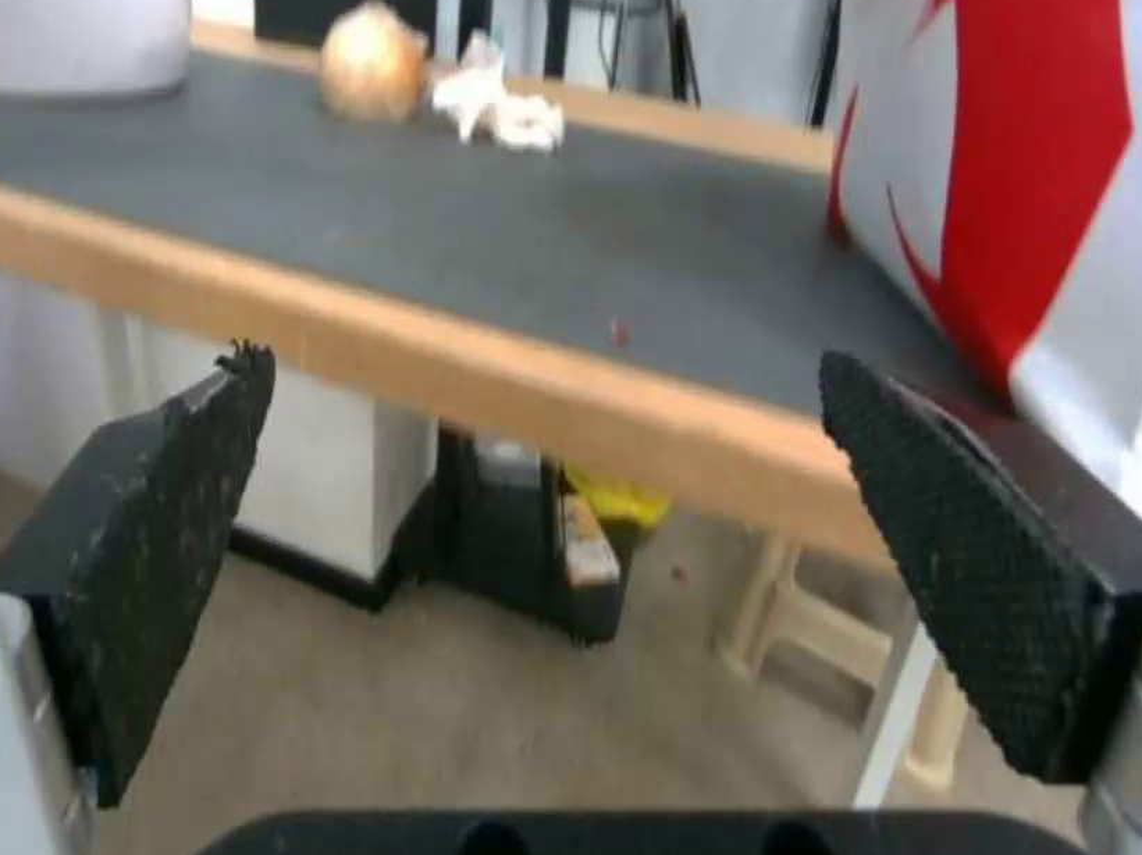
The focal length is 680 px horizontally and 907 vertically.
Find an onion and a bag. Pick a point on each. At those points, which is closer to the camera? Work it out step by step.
Onion: pixel (373, 54), depth: about 53.9 cm
Bag: pixel (999, 177), depth: about 23.5 cm
Compare the depths: 23.5 < 53.9
Closer: bag
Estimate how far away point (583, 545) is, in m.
1.287
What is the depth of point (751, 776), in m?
1.056
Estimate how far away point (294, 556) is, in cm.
126.5
